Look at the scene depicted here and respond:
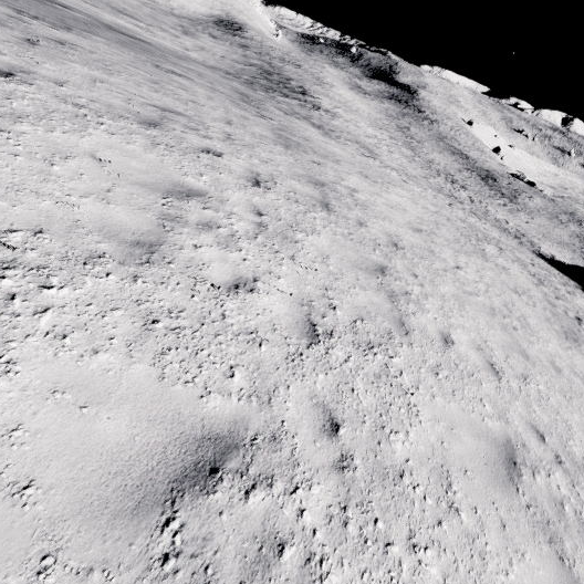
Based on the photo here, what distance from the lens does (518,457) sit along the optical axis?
4.74 m

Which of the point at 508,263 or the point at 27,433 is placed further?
the point at 508,263

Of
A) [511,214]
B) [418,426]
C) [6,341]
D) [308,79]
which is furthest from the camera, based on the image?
[308,79]

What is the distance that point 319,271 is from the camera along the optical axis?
602 centimetres

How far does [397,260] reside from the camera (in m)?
8.67

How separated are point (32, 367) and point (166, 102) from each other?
8228 mm

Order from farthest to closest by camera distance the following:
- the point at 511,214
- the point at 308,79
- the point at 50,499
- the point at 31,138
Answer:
the point at 308,79, the point at 511,214, the point at 31,138, the point at 50,499

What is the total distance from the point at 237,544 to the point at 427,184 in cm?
3558

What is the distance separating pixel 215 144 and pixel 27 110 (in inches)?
145

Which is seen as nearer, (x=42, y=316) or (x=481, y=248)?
(x=42, y=316)

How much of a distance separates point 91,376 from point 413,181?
2782 cm

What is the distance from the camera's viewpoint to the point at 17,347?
2.49 metres

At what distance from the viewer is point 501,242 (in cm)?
2415

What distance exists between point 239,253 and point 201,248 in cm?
59

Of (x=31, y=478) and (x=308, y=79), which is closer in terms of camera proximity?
(x=31, y=478)

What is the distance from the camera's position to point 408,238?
10949 millimetres

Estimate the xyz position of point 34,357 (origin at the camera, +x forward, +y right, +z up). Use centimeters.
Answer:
(250, -186, -48)

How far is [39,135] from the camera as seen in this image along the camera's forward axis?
15.1 feet

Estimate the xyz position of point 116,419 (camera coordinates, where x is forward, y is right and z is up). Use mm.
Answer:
(2466, -1260, -923)

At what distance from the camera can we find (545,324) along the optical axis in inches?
451

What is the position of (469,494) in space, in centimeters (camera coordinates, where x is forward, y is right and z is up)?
(371, 192, -220)

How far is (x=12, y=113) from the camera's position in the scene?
184 inches

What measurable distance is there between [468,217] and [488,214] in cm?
1554
